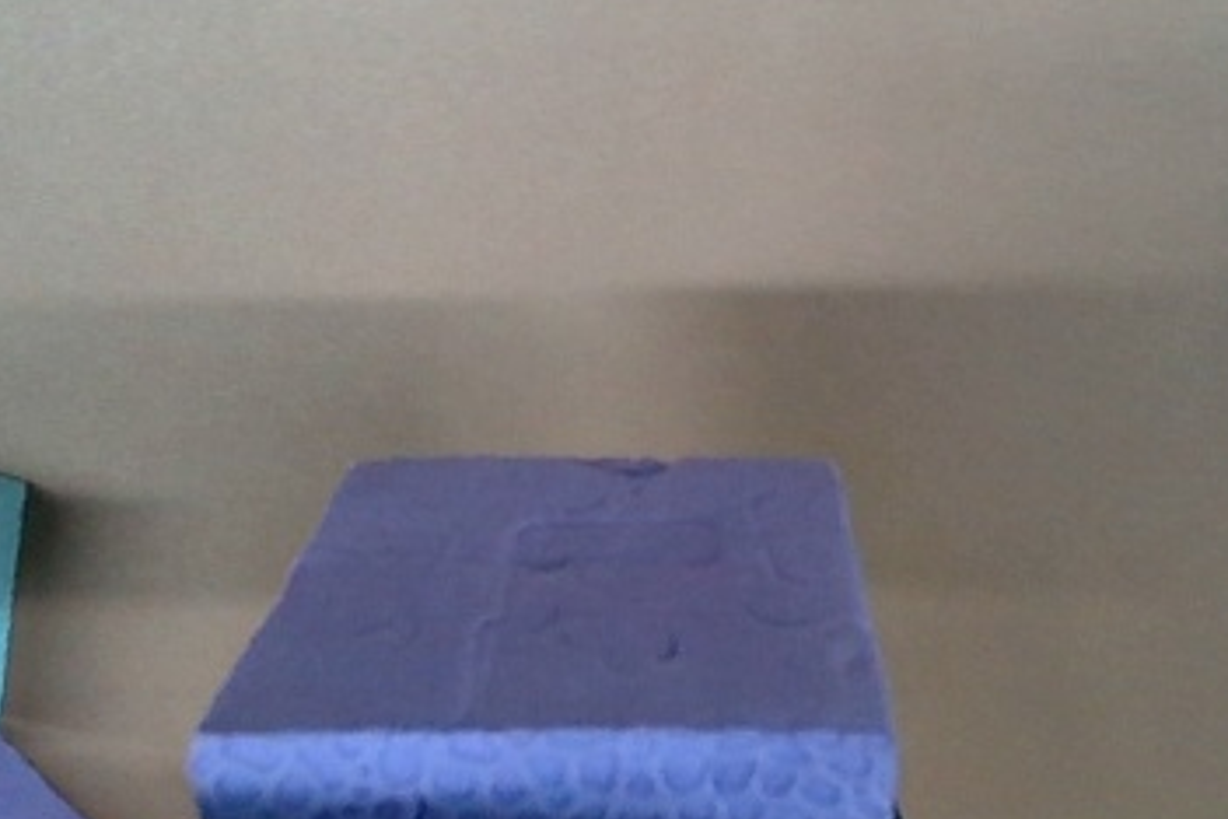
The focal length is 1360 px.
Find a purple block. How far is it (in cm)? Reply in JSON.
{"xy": [544, 768], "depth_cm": 11.5}
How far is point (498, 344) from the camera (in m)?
0.249
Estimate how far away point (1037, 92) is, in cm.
22.8
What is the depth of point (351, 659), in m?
0.126
